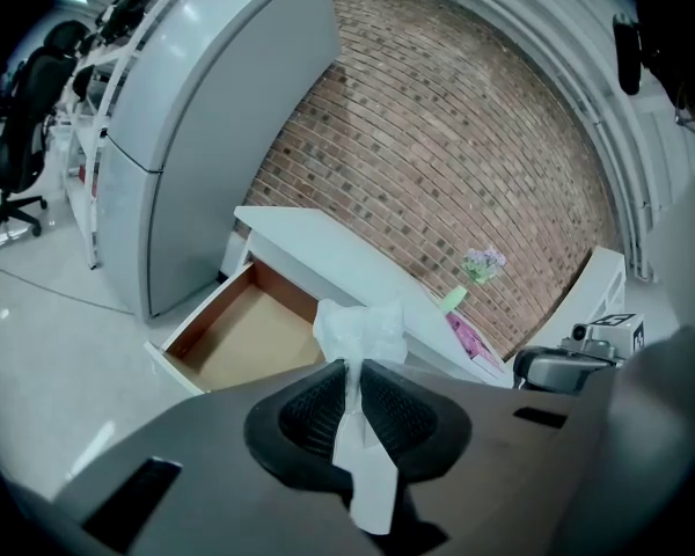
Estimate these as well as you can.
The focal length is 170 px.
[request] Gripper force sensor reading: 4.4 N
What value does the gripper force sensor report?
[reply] 4.4 N
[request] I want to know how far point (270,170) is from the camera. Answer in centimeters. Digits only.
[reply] 83.6
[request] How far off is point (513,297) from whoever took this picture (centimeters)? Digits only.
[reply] 95.1
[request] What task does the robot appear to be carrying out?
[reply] Placing a soft white item into a drawer
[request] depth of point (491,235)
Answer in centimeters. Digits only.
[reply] 83.8
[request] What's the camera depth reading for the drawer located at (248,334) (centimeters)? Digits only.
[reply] 43.2
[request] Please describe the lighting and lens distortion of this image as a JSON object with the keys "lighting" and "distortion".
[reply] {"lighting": "bright indoor", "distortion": "strong fisheye"}
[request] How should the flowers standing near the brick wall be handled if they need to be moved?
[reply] They should be lifted gently by the base or container so that the blossoms are not crushed.
